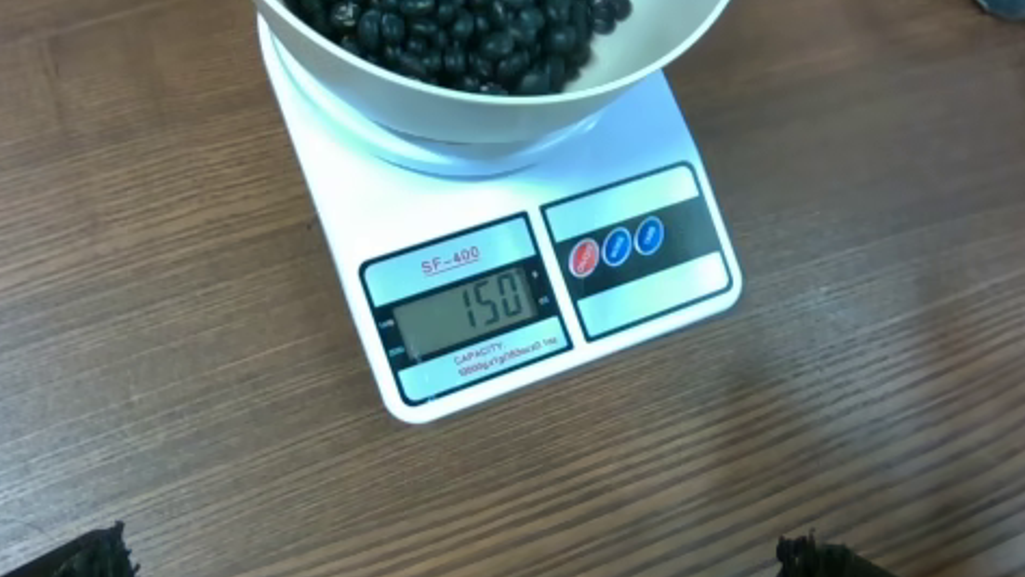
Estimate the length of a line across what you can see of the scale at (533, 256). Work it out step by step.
Physical size: about 15.0 cm
Edge pixels: (323, 227), (676, 103)
Size in the image = sqrt((676 - 323)^2 + (227 - 103)^2) = 374 px
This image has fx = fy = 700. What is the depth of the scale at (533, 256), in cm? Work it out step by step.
Distance = focal length * physical size / size in the image = 700 * 15.0 / 374 = 28.1 cm
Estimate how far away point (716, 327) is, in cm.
29.6
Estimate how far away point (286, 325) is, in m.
0.268
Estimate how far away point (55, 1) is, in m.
0.278
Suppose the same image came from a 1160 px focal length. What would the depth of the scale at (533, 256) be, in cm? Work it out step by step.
Distance = focal length * physical size / size in the image = 1160 * 15.0 / 374 = 46.5 cm
